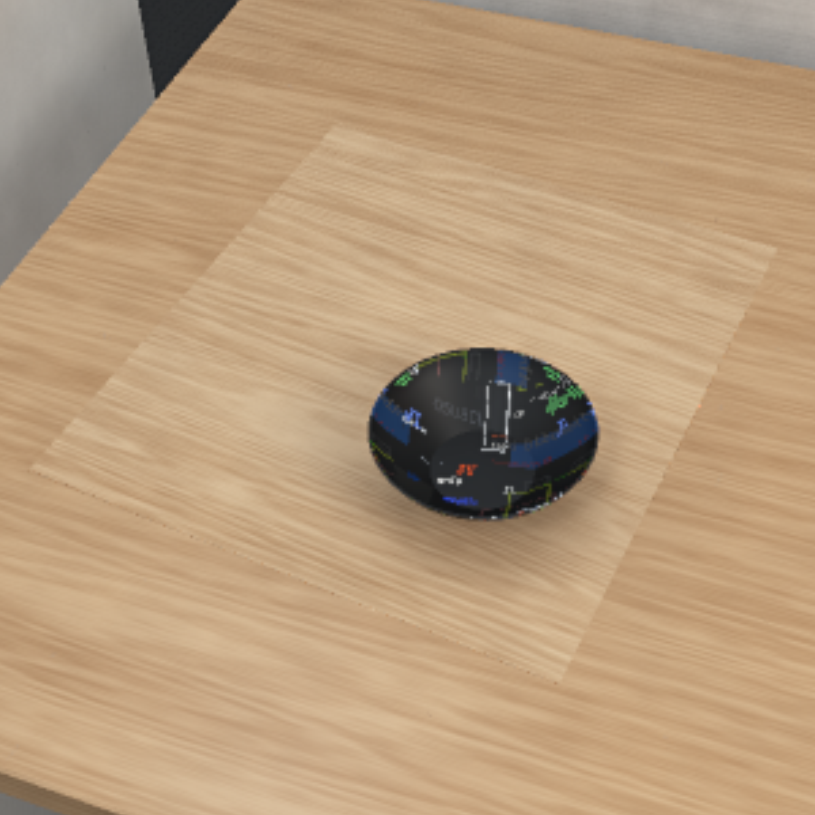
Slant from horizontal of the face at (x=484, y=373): 49 degrees
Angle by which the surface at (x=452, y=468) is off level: 0 degrees
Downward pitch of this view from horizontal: 47 degrees
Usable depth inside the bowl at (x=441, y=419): 3.6 cm
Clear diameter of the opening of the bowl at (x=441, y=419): 13.0 cm
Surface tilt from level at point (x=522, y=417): 41 degrees
